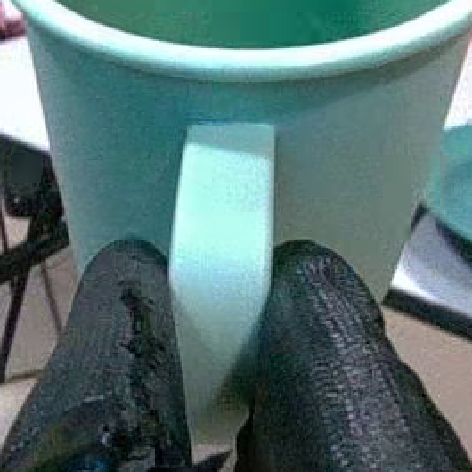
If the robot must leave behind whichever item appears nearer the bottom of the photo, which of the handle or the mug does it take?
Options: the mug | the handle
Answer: the mug
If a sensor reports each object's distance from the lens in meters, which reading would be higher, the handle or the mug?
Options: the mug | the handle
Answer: the mug
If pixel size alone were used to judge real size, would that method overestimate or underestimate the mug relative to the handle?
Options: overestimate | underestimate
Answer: underestimate
